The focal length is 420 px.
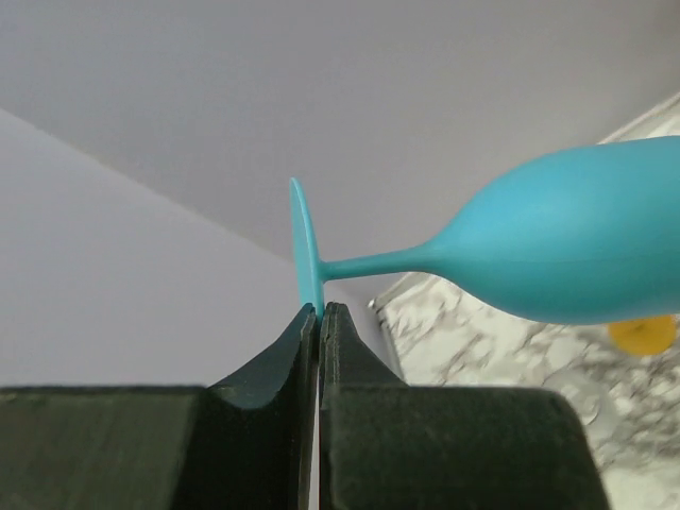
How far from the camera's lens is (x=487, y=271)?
0.526 ft

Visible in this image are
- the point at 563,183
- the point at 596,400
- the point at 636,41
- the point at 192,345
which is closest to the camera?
the point at 563,183

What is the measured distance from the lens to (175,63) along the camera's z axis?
20.12 inches

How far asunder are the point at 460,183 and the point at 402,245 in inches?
6.59

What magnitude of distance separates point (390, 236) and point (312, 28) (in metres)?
0.394

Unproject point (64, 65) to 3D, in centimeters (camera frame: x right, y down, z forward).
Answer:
(-33.4, -23.3, 49.1)

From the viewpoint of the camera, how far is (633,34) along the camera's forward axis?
57.8cm

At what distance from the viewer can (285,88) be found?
55.7 centimetres

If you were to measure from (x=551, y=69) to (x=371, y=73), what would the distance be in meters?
0.268

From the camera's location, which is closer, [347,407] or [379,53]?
[347,407]

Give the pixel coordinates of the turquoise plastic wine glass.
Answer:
(574, 256)

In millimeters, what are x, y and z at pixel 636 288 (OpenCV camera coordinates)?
(108, 10, 151)

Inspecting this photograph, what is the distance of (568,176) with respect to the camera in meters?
0.158

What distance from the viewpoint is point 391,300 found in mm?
871

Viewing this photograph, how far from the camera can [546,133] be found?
676 mm

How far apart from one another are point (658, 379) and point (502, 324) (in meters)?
0.218

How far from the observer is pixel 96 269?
46.7cm

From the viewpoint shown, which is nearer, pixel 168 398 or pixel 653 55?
pixel 168 398
